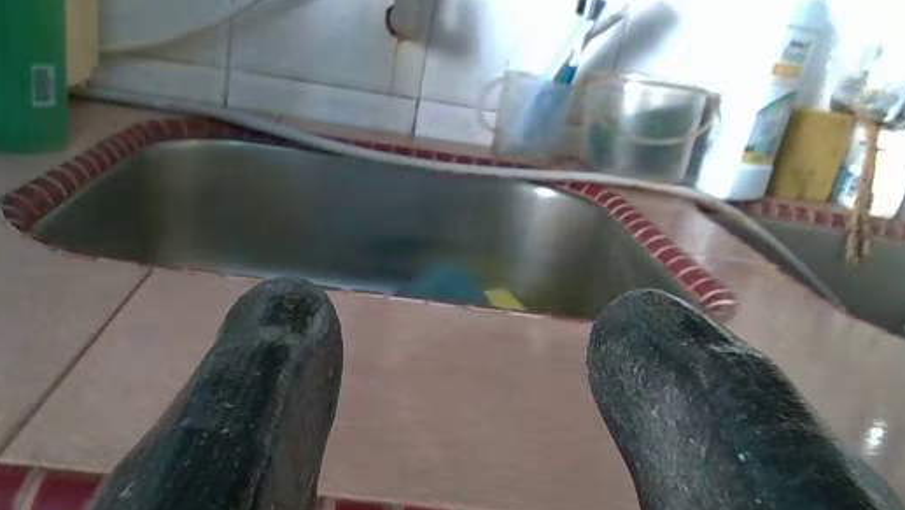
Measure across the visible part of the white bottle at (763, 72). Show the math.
Physical span: about 8.2 cm
Opposite edges: (724, 61), (805, 85)
Apparent span = sqrt((805 - 724)^2 + (85 - 61)^2) = 84 px
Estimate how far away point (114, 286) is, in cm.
30.2
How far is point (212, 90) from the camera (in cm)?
69.3
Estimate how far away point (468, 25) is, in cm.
68.9
